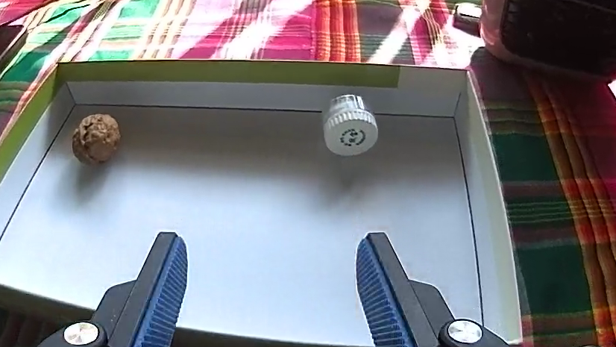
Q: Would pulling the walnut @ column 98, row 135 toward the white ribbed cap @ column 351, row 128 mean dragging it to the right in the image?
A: yes
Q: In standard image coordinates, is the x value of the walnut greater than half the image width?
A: no
